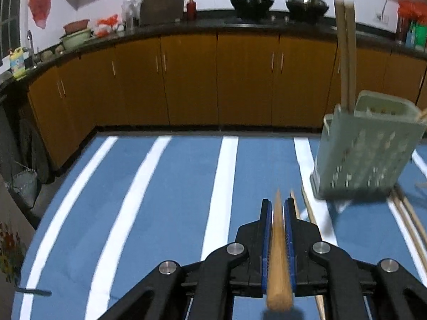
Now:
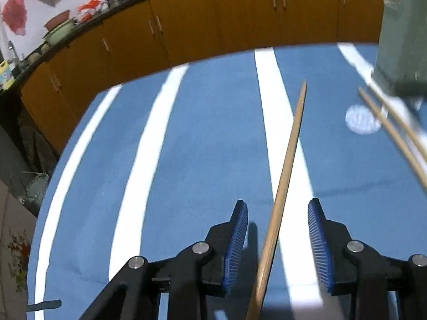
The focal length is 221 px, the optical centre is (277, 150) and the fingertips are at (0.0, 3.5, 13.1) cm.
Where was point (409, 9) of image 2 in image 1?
[337, 134]
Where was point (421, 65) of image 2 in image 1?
[348, 177]
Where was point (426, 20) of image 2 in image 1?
[352, 144]
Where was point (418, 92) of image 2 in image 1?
[346, 196]
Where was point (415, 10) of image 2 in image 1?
[342, 136]
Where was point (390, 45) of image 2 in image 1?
[322, 159]
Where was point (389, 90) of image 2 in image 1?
[317, 194]
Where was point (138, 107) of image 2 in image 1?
[127, 168]
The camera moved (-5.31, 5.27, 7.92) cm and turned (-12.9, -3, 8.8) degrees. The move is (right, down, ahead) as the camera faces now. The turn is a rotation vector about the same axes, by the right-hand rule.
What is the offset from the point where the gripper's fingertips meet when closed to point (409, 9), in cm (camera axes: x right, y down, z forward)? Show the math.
Same point in image 1: (337, 134)
Lens distortion: too large to triangulate
Estimated depth ≈ 14.7 cm
Right of the camera ≈ 12.4 cm
Down from the camera ≈ -13.3 cm
From the fingertips = (right, down, depth) - fingertips = (12.4, -13.3, 14.7) - (0.0, 3.5, 13.1) = (12.4, -16.8, 1.6) cm
Is that point where the fingertips would close? no
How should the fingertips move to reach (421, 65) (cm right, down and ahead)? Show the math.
Same point in image 1: (348, 177)
Lens distortion: too large to triangulate
Estimated depth ≈ 19.6 cm
Right of the camera ≈ 16.1 cm
Down from the camera ≈ -9.5 cm
From the fingertips = (right, down, depth) - fingertips = (16.1, -9.5, 19.6) - (0.0, 3.5, 13.1) = (16.1, -13.0, 6.5) cm
Is that point where the fingertips would close? no
